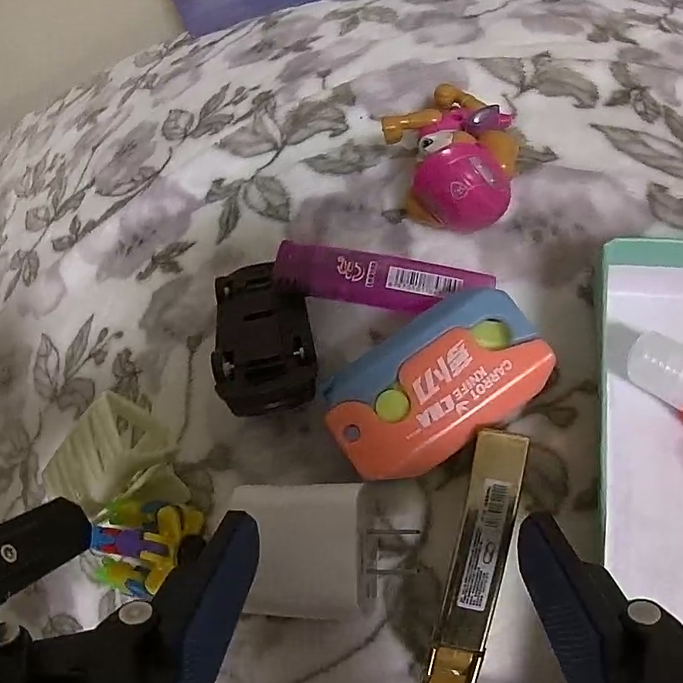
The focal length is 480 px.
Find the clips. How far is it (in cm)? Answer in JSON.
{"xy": [147, 546], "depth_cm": 13.3}
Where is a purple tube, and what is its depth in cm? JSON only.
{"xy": [378, 274], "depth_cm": 16.0}
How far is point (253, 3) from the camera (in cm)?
28.4
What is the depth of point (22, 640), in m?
0.060
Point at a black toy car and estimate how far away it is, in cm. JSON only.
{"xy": [263, 348], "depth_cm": 14.8}
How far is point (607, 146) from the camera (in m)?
0.173
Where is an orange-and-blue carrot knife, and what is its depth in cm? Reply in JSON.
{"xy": [440, 392], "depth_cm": 13.8}
